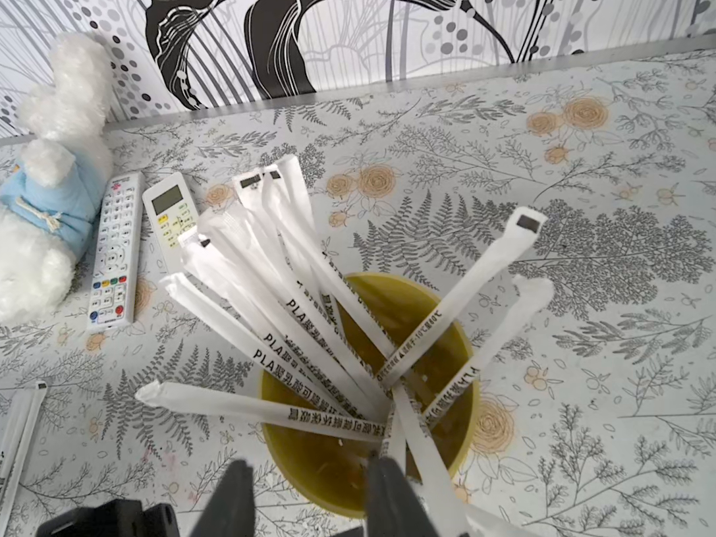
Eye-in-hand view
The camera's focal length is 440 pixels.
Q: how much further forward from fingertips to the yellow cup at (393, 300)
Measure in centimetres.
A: About 15.4 centimetres along the axis.
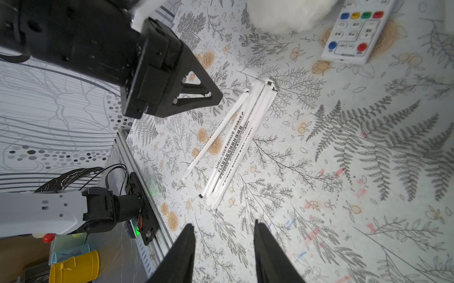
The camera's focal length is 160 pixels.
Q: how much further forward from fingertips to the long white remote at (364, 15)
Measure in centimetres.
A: About 15.9 centimetres along the axis.
